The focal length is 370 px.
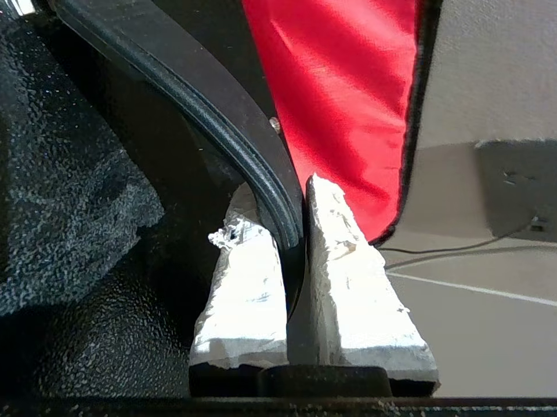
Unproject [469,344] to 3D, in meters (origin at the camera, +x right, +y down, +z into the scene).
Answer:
(0.307, 0.221, 0.617)

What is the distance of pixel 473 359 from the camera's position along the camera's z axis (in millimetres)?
611

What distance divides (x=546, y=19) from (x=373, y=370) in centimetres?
25.6

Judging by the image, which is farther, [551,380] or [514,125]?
[551,380]

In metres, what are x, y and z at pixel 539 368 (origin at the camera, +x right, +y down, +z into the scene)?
(0.385, 0.236, 0.569)

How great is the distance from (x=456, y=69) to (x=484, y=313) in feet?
1.652

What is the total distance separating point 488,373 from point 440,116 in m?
0.474

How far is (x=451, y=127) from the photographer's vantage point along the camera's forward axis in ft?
1.069

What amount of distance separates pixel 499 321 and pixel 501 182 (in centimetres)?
36.7

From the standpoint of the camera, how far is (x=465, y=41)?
0.254 metres

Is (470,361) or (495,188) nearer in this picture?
(495,188)

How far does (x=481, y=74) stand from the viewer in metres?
0.273

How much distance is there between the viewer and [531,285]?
56.8 centimetres

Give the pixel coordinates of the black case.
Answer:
(209, 103)

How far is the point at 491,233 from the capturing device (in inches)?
17.31

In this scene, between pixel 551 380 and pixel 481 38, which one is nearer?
pixel 481 38

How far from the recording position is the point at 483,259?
52.6cm

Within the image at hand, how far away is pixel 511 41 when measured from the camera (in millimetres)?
245
